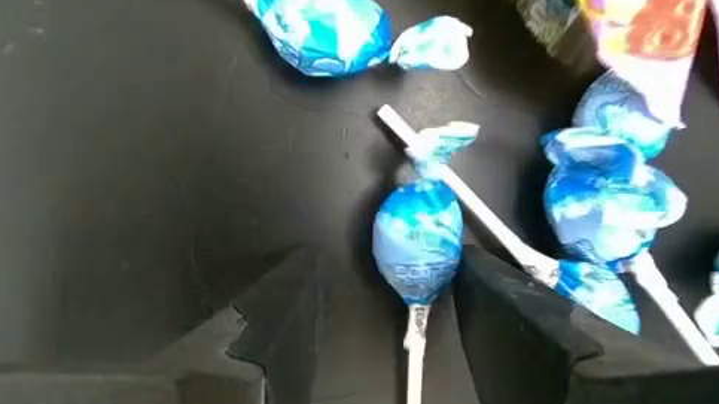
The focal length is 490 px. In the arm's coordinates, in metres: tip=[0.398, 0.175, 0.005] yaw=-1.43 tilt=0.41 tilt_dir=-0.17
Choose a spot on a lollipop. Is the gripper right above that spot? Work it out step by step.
Lollipop: pixel (417, 242)
Going straight down, the gripper lands at: (385, 266)
Gap right in the picture ≈ 0.003 m
Gap up in the picture ≈ 0.008 m
Picture right, in the arm's axes = (cos(yaw), sin(yaw)) = (cos(-1.43), sin(-1.43)) = (0.140, -0.990)
Picture up, in the arm's axes = (-sin(yaw), cos(yaw)) = (0.990, 0.140)
Move = gap right × picture right + gap up × picture up = 0.003 × (0.140, -0.990) + 0.008 × (0.990, 0.140) = (0.008, -0.002) m
Target = tip + move = (0.398, 0.175) + (0.008, -0.002) = (0.406, 0.173) m
Length of the move = √(0.008² + (-0.002)²) = 0.008 m
Lined up (within 0.02 m)? 0.008 < 0.02, so yes
